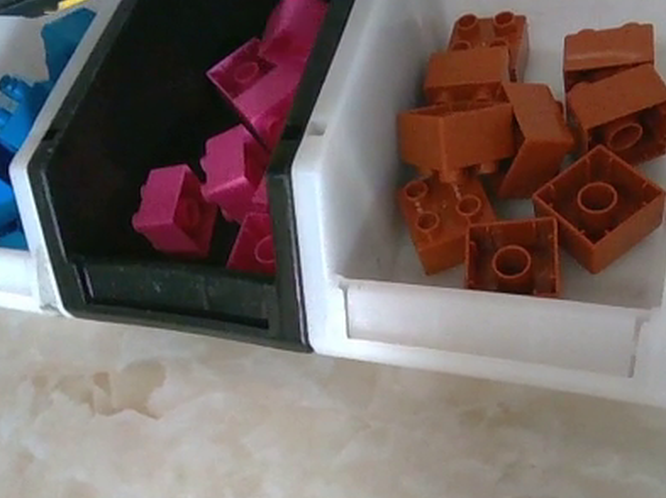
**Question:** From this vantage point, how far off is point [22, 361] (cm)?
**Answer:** 32.3 cm.

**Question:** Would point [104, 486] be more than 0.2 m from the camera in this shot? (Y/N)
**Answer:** Y.

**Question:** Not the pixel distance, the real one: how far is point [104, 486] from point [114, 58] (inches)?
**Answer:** 7.2 in.

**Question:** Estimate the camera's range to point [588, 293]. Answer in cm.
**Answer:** 23.9 cm.

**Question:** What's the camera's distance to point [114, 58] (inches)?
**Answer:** 11.6 in.

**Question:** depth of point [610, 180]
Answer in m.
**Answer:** 0.240 m.

